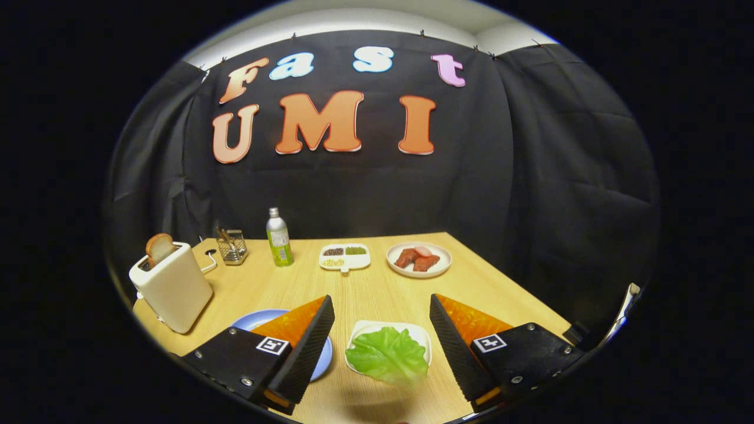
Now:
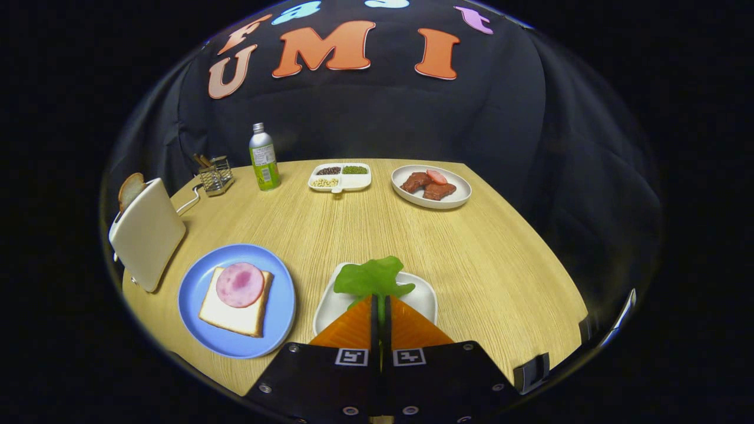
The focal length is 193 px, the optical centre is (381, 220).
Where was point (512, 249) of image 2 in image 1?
[488, 300]
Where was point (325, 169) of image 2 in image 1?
[330, 250]
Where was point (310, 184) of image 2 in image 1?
[321, 264]
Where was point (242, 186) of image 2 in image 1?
[258, 259]
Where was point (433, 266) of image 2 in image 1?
[426, 321]
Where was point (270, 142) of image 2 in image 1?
[285, 227]
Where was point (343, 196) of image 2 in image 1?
[349, 273]
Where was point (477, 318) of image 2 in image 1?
hidden
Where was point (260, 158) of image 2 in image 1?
[277, 241]
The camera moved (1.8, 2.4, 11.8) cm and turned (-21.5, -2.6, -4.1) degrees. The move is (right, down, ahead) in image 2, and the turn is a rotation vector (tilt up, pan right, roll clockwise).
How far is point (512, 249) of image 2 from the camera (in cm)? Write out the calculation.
Match in image 1: (488, 300)
Lens distortion: too large to triangulate
Depth by eye ≈ 29.3 cm
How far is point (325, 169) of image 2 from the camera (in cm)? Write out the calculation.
Match in image 1: (330, 250)
Lens distortion: too large to triangulate
Depth by eye ≈ 53.8 cm
